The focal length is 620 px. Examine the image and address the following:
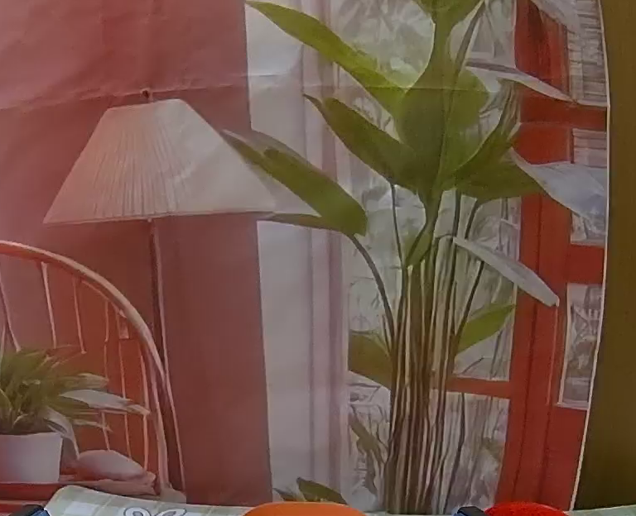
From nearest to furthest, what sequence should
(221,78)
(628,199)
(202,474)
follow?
(221,78) → (628,199) → (202,474)

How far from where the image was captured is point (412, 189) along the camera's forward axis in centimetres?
65.1

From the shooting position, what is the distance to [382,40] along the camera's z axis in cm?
61.9

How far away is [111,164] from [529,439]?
22.75 inches

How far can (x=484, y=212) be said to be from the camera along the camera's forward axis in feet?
2.16

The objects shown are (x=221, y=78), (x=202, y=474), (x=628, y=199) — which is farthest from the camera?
(x=202, y=474)

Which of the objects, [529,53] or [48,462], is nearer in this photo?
[529,53]

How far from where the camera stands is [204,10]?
1.960ft

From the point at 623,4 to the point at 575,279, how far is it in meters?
0.35

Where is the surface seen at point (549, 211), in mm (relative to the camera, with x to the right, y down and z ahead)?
(258, -59, 659)

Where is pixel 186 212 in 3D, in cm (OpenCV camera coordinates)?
(-13.6, -5.0, 64.0)

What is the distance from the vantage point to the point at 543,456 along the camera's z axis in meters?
0.71

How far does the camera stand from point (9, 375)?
67.3 centimetres

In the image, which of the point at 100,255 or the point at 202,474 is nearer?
the point at 100,255

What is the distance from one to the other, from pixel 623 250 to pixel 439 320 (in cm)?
24.9

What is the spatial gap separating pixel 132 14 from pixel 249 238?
271 millimetres

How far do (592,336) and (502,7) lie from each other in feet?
1.26

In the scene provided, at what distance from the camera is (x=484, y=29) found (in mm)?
618

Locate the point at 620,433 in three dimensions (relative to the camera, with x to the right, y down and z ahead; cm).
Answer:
(39.7, 20.9, 71.1)

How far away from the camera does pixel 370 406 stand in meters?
0.71

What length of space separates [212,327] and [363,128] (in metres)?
0.27

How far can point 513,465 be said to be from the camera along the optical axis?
28.10 inches
